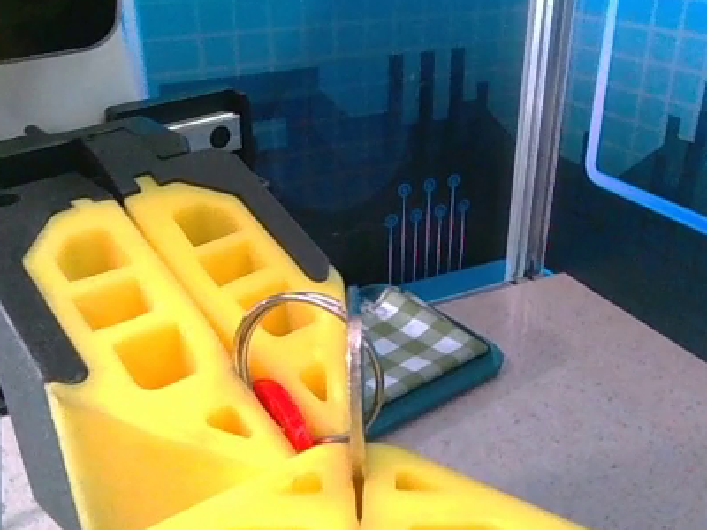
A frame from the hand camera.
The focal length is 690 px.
[request] Say the depth of point column 276, row 177.
[reply] 789 mm
[request] I'd like to know which is nearer the camera: point column 651, row 285 or point column 582, row 470.
[reply] point column 582, row 470
[request] If I'm looking through this camera, how far away is point column 564, row 175?
[reply] 911 mm
[request] 300 mm: is point column 106, row 175 farther than that from the camera?
[reply] no
[request] i need the depth for point column 605, row 223
[reply] 861 mm
[request] Need depth of point column 36, row 306 from the camera.
[reply] 103 mm
